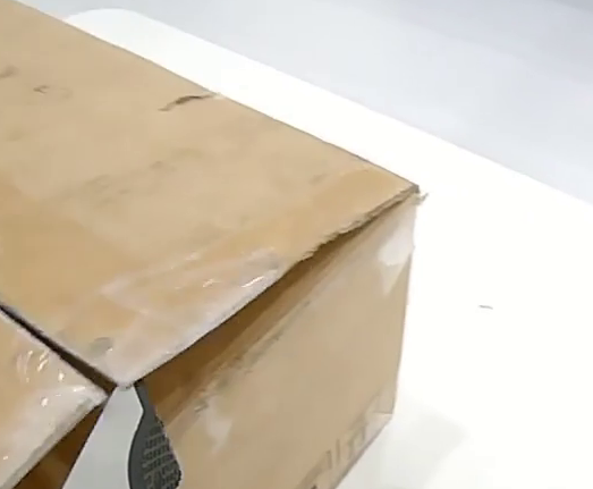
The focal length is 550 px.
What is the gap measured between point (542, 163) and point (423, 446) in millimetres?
1402

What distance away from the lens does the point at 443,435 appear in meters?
0.29

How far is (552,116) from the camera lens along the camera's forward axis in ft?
5.42

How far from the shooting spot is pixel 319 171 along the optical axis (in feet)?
0.65

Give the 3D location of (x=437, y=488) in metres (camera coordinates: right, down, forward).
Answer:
(0.069, 0.130, 0.270)

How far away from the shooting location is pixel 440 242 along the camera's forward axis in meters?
0.40

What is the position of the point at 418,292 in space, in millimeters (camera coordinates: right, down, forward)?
(78, 32, 369)

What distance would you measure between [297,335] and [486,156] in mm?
1496

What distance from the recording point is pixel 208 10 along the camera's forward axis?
2.29 metres

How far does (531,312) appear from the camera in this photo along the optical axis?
34.7cm

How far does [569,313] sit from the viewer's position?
0.34m

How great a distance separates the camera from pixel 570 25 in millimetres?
2073

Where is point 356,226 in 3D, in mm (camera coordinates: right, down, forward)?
(17, -6, 177)

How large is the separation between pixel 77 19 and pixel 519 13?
6.438ft

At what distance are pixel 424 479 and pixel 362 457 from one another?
3.7 centimetres

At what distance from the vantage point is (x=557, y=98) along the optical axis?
1.72 m
